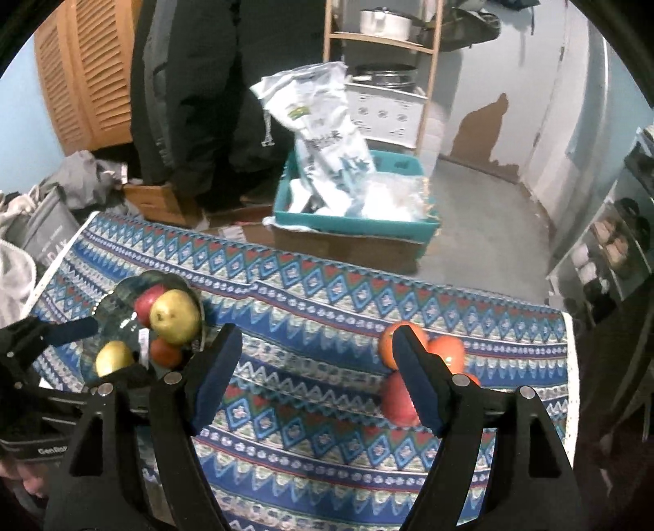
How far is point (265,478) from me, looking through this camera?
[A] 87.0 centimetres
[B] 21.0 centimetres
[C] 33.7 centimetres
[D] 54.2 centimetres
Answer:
[B] 21.0 centimetres
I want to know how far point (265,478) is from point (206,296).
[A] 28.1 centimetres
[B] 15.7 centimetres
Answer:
[A] 28.1 centimetres
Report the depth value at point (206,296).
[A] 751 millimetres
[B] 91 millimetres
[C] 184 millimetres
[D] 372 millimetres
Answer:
[D] 372 millimetres
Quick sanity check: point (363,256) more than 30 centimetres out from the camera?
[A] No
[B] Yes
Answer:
[B] Yes
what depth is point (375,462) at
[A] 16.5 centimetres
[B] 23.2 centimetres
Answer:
[B] 23.2 centimetres
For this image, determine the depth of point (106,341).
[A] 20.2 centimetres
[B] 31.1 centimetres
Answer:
[B] 31.1 centimetres
